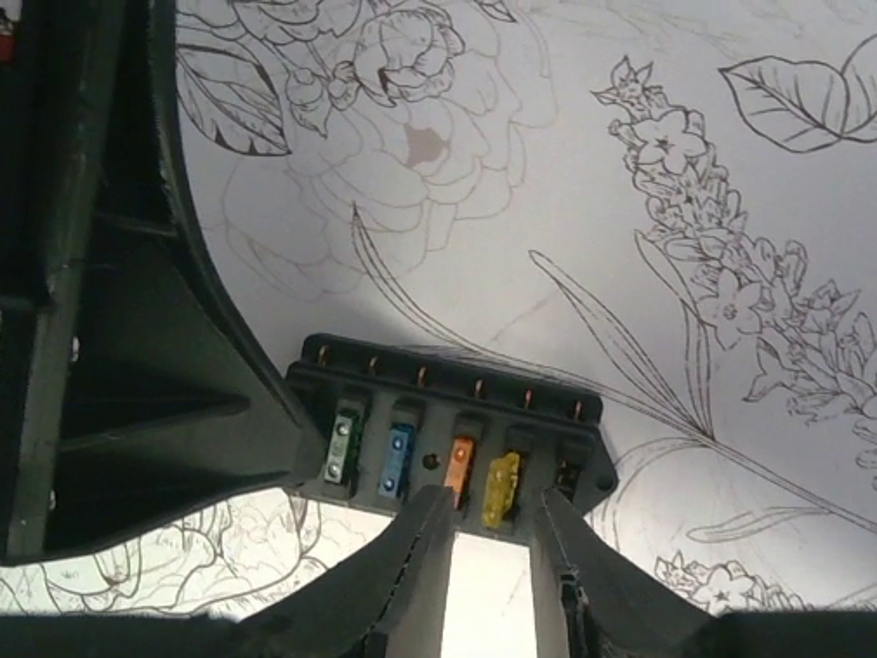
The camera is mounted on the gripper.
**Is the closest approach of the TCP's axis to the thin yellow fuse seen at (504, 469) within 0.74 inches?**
no

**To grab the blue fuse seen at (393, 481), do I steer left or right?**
left

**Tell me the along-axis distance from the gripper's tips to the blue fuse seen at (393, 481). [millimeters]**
33 millimeters

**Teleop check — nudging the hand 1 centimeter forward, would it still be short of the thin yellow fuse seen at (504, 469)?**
yes

